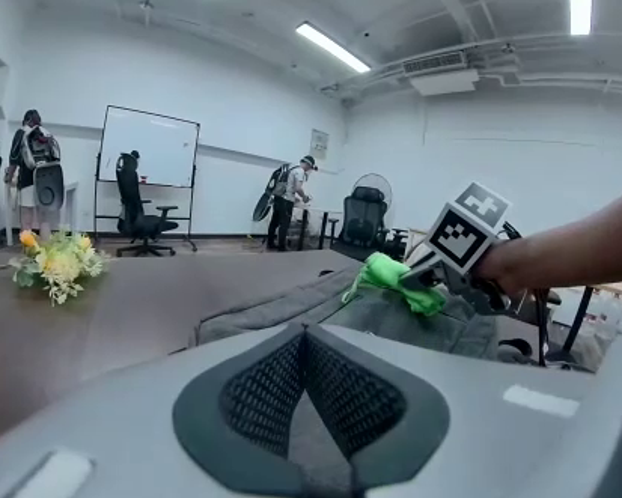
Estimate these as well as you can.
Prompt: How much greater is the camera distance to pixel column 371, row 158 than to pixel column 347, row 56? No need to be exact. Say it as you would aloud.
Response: One hundred seventy-three centimetres.

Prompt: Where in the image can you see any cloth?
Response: column 392, row 279

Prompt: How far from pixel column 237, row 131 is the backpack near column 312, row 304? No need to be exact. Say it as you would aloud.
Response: Three hundred thirty-nine centimetres.

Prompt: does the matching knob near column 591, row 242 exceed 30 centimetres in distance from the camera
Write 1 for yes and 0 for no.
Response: No matching knob visible.

